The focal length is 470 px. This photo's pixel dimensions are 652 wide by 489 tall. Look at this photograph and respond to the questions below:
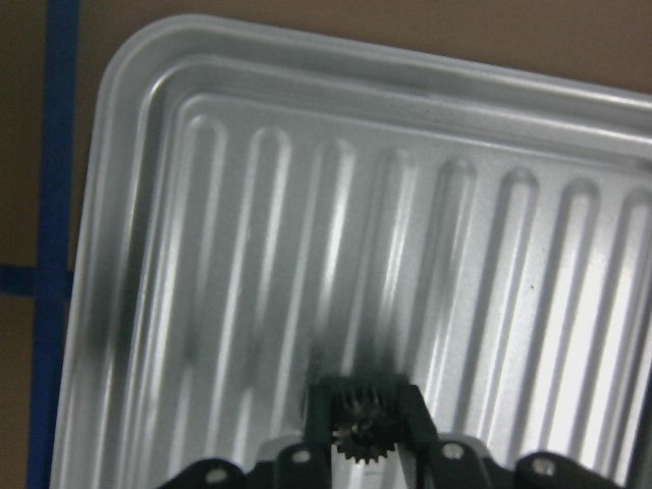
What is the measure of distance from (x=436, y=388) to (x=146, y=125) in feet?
0.410

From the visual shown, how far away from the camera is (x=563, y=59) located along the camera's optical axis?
0.492ft

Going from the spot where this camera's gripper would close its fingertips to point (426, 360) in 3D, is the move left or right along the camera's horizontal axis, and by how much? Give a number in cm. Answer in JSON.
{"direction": "right", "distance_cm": 2.0}

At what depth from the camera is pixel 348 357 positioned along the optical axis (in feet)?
0.502

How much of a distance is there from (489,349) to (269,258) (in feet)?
0.256

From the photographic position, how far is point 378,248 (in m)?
0.150

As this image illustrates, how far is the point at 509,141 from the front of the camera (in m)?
0.151

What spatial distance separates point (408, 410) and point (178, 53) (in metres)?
0.127

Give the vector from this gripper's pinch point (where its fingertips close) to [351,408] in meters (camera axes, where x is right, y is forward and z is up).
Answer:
(-0.004, -0.015, 0.007)

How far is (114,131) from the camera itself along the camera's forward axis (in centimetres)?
14.7

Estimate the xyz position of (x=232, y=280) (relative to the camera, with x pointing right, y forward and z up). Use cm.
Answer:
(-3.0, 14.9, -1.1)

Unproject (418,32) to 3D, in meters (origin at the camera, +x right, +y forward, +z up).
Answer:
(0.028, 0.149, 0.067)

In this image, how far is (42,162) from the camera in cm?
14.9

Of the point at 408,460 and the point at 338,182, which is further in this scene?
the point at 338,182

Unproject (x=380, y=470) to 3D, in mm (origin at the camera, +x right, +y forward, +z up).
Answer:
(17, 157, -75)

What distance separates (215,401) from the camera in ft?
0.498

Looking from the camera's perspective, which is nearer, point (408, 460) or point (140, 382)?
point (408, 460)

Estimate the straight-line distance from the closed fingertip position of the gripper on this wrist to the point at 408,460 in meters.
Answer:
0.033

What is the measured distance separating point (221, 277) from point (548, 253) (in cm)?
10.5

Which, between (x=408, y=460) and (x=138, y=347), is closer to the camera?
(x=408, y=460)

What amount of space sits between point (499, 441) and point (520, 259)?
0.062 m

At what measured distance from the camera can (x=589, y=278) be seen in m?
0.155

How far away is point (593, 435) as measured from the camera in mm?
159

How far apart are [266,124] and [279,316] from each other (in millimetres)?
61
